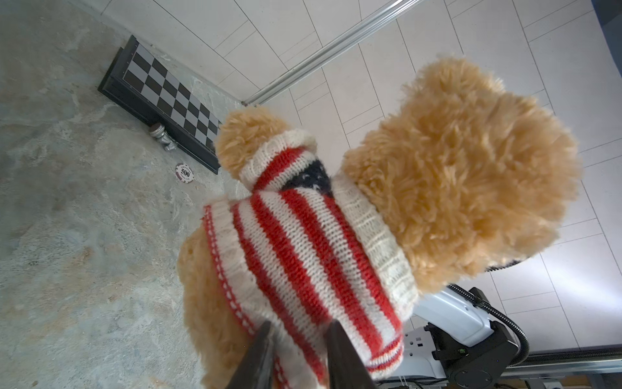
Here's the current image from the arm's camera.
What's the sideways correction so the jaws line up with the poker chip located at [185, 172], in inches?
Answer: Left 9 in.
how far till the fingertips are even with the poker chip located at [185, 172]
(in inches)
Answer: 15 in.
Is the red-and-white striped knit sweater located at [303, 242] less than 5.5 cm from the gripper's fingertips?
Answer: Yes.
